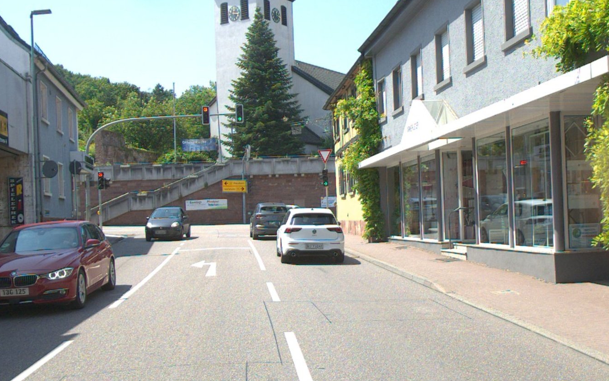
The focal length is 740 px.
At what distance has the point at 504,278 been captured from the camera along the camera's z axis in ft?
45.5

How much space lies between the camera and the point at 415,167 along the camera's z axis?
26.1 meters

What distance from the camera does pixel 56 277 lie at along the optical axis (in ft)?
40.5

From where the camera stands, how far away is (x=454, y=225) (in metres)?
20.3

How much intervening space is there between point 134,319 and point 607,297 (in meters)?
7.00

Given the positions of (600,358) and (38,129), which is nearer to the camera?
(600,358)

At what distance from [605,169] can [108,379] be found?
22.0 ft

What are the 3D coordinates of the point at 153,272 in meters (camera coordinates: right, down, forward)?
(-3.76, 1.96, 18.70)

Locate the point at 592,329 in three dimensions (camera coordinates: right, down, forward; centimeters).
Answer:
(349, 160, 878)

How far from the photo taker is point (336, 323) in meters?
9.86

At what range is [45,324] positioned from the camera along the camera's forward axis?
36.5 ft

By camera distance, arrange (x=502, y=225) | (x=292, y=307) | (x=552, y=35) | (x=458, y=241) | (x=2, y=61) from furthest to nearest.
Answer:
1. (x=2, y=61)
2. (x=458, y=241)
3. (x=502, y=225)
4. (x=292, y=307)
5. (x=552, y=35)

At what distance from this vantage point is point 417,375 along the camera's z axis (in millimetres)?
6754

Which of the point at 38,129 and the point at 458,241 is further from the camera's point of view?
the point at 38,129

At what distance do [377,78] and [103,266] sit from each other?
1488 centimetres

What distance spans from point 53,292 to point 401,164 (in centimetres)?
1424

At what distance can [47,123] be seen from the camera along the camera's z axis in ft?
96.3

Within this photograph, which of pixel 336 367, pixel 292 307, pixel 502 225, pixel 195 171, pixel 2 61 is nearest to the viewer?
pixel 336 367

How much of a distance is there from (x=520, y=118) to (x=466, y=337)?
6728 millimetres

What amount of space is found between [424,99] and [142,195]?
45.4 metres

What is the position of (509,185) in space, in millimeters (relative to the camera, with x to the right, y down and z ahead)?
(4310, -107, 15336)

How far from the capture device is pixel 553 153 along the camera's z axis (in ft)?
43.7

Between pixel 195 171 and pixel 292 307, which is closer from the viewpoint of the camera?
pixel 292 307
